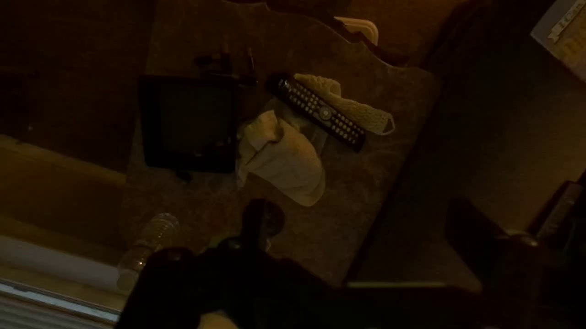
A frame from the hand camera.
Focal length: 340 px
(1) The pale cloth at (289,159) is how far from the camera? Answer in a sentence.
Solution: It's 63.1 cm away.
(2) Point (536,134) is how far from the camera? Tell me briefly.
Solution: Looks like 51.4 cm.
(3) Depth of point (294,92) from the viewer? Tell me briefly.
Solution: Depth: 58.0 cm.
